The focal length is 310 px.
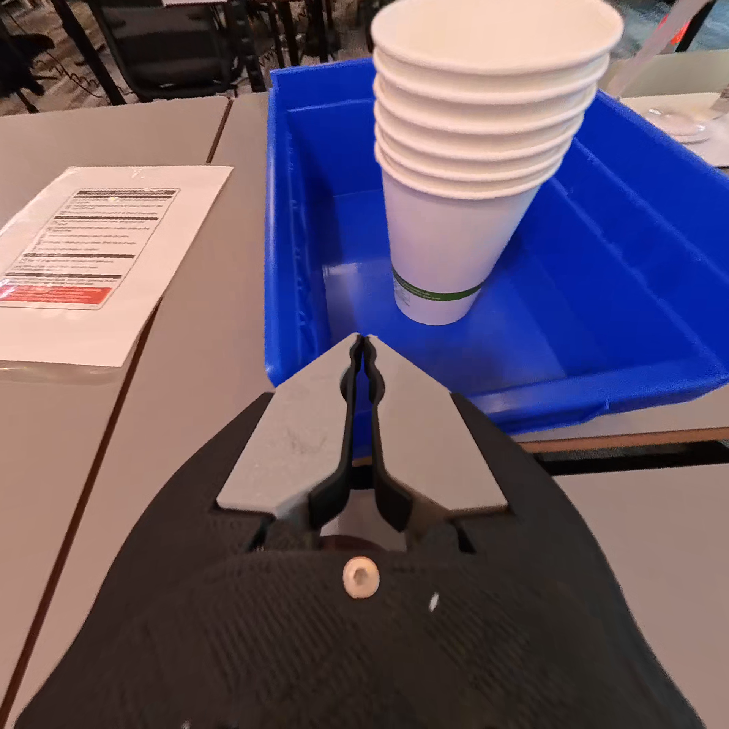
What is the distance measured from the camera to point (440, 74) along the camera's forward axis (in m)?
0.104

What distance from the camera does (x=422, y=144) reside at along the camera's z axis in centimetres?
12.3

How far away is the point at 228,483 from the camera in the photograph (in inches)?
2.70

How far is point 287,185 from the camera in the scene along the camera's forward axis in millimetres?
194

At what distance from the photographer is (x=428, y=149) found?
0.401 feet

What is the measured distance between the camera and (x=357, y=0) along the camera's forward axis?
3.216m

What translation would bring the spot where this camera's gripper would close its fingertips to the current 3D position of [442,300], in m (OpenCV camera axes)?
(0.053, -0.028, 0.051)

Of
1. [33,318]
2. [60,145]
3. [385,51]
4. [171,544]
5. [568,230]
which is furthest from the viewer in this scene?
[60,145]

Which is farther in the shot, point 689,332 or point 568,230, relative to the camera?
point 568,230

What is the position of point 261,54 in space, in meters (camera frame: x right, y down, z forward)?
(-0.906, -2.722, 2.689)

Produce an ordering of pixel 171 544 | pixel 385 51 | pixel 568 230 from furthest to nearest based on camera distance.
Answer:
pixel 568 230 → pixel 385 51 → pixel 171 544

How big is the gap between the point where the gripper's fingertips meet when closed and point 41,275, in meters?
0.341

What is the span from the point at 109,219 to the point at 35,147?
0.251 meters

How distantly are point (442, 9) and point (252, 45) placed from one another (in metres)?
0.595

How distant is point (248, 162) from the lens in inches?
14.73

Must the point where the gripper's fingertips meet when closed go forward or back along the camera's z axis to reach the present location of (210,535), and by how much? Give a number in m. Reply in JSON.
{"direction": "back", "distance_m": 0.093}

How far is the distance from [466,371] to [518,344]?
4.6cm

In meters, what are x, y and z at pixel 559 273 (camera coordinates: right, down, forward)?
(0.151, -0.070, 0.236)

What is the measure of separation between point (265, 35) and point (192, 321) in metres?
4.208

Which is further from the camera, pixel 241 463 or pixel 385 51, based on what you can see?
pixel 385 51

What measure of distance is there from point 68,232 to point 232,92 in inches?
114.00

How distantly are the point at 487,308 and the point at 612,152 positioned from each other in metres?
0.116

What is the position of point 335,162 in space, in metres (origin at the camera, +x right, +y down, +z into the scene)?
(-0.028, -0.196, 0.296)

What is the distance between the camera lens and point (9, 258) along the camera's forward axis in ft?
0.992

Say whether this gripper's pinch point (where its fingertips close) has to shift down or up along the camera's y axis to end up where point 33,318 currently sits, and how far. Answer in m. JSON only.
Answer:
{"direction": "up", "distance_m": 0.024}

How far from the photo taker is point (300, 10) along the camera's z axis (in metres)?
2.914

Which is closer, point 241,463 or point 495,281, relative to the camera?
point 241,463
